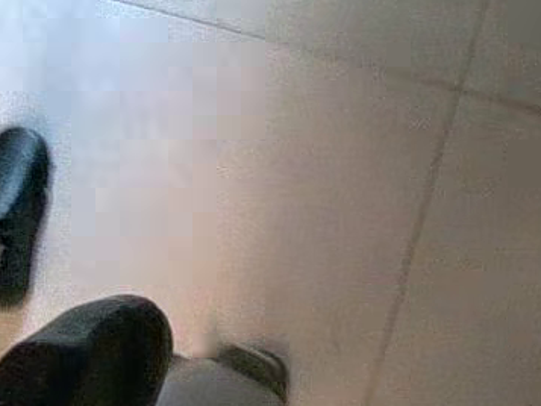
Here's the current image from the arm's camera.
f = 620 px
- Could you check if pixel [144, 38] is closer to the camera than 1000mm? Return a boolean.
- true
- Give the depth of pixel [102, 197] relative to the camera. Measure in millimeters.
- 630mm
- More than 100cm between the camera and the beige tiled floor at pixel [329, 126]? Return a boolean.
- false
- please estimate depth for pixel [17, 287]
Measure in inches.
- 24.8in
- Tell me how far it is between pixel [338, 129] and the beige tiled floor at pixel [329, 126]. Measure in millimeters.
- 9mm
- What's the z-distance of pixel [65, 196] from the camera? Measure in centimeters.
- 63.6cm
